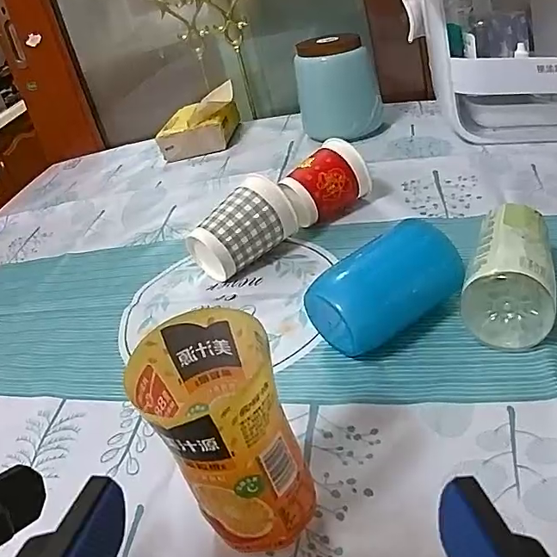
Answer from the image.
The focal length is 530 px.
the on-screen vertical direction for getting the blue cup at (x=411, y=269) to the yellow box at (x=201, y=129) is up
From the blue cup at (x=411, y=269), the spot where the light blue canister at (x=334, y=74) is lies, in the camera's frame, 2.2 centimeters left, 29.3 centimeters up and 25.6 centimeters forward.
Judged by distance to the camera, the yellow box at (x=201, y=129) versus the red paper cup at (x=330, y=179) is farther.
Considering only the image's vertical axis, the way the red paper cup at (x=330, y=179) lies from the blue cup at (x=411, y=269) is up.
